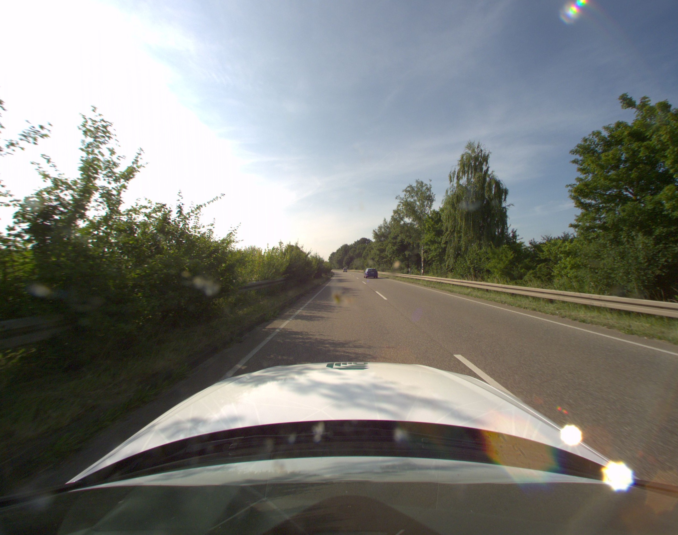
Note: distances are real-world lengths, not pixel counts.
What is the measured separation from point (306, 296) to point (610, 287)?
12596 mm

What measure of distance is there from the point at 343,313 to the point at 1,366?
682 cm

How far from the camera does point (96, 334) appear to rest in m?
3.46

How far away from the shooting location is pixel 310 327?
6.57 m

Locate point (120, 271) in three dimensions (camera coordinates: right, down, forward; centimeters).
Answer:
(-296, 7, 338)

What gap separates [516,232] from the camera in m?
23.2

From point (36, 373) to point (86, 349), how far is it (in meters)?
0.58

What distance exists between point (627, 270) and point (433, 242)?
1707 centimetres

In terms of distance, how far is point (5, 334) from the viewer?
2742 millimetres

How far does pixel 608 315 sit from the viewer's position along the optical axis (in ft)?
21.7

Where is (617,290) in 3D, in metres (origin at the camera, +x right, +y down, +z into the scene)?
(9.74, 0.86, 9.02)

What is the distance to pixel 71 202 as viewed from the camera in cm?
358

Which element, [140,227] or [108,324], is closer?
[108,324]

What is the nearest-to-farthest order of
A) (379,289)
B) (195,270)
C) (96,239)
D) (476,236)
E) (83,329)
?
(83,329) < (96,239) < (195,270) < (379,289) < (476,236)

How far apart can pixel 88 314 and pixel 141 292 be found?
25.7 inches

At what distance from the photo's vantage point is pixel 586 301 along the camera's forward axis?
7.14 metres

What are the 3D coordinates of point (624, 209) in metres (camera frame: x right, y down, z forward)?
(9.13, -1.83, 8.25)

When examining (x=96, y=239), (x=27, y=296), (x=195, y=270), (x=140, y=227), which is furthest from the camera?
(x=195, y=270)

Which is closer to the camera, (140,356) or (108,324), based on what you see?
(108,324)

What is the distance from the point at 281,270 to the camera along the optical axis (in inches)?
494

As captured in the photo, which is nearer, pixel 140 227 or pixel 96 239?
pixel 96 239

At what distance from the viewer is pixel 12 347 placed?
2857mm

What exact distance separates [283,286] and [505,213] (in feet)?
58.1
